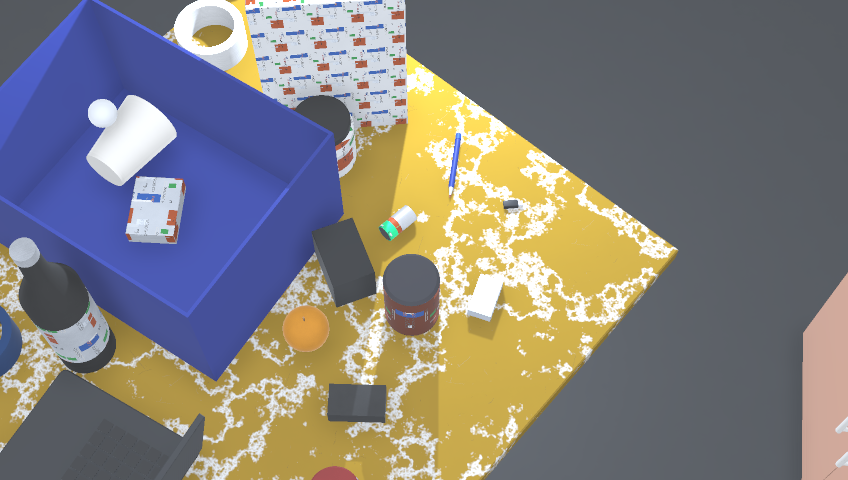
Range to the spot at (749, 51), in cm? 286
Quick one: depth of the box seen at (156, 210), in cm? 171
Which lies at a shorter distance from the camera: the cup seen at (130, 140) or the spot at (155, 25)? cup seen at (130, 140)
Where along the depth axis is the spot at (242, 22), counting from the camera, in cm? 183
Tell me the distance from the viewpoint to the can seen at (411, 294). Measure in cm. 156
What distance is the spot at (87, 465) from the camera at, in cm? 157
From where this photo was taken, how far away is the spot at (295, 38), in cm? 159
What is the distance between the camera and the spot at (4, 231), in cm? 164
